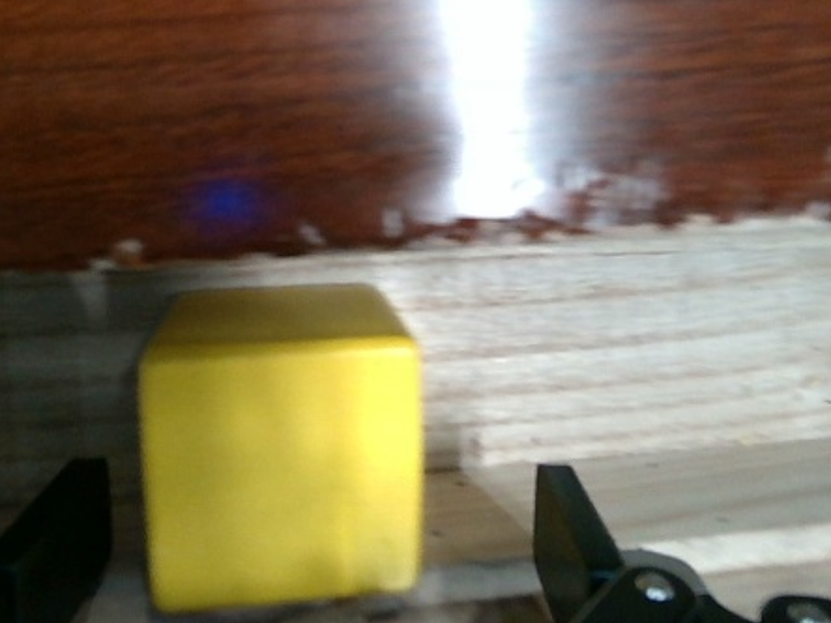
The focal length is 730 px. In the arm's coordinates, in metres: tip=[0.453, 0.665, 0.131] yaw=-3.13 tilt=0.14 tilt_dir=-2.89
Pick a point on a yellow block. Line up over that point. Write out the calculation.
Yellow block: pixel (281, 444)
Spot straight below the gripper: (329, 481)
Gap right in the image ≈ -0.011 m
Gap up in the image ≈ 0.025 m
Image right, in the arm's axes = (cos(yaw), sin(yaw)) = (cos(-3.13), sin(-3.13)) = (-1.000, -0.012)
Image up, in the arm's axes = (-sin(yaw), cos(yaw)) = (0.012, -1.000)
Move = gap right × image right + gap up × image up = -0.011 × (-1.000, -0.012) + 0.025 × (0.012, -1.000) = (0.011, -0.025) m
Goal = tip + move = (0.453, 0.665) + (0.011, -0.025) = (0.464, 0.640) m
Length of the move = √(0.011² + (-0.025)²) = 0.027 m
Already lined up (within 0.02 m)? 0.027 ≥ 0.02, so no
